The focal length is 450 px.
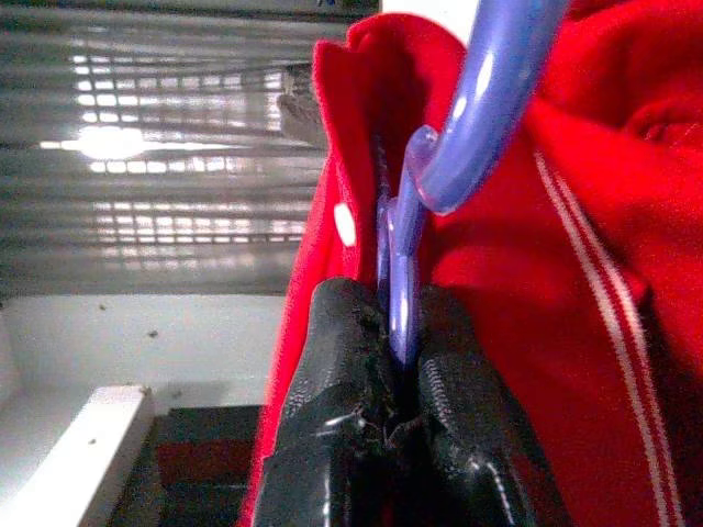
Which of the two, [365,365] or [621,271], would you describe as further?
[621,271]

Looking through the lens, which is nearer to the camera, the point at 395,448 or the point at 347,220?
the point at 395,448

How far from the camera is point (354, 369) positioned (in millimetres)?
63

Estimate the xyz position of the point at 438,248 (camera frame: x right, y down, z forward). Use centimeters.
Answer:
(2.3, -0.3, 11.8)

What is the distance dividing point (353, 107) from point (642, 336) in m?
0.084

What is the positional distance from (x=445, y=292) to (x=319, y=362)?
0.105 feet

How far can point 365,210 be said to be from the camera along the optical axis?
0.101m

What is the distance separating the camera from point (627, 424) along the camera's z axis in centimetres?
9.3

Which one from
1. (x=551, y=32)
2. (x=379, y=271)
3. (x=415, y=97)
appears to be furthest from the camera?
(x=415, y=97)

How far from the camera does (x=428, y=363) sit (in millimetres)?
67

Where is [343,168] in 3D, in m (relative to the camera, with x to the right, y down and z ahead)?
(-0.002, -0.021, 0.100)

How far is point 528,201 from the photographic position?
4.81 inches

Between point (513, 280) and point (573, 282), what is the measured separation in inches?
0.58

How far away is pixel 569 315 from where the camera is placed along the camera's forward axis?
0.105m

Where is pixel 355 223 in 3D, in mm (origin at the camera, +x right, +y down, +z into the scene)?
(1, -8, 101)

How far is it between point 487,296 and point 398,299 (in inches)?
1.63

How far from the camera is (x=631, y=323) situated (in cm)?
10.0

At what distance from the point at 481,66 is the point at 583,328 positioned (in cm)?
7.8

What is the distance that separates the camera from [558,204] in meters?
0.120

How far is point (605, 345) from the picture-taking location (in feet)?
0.330

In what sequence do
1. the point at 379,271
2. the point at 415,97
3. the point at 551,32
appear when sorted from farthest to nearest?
the point at 415,97, the point at 379,271, the point at 551,32

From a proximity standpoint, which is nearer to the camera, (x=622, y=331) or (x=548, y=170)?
(x=622, y=331)
